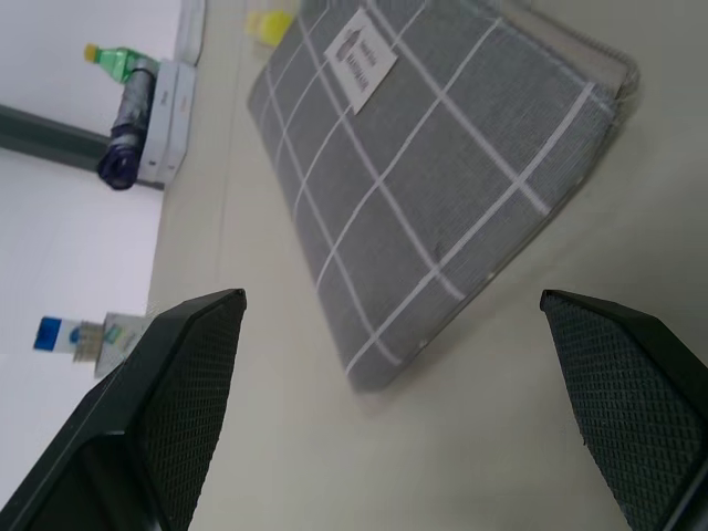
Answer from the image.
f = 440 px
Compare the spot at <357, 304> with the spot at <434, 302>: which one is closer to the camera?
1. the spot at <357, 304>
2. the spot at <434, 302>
2.
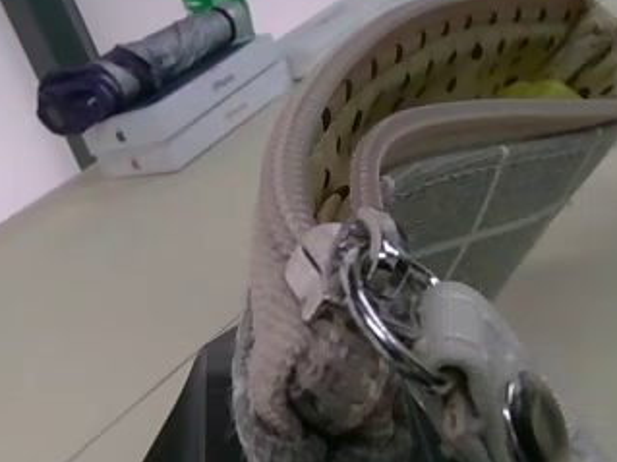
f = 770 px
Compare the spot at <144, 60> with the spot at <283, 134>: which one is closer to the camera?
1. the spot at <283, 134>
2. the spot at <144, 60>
1.
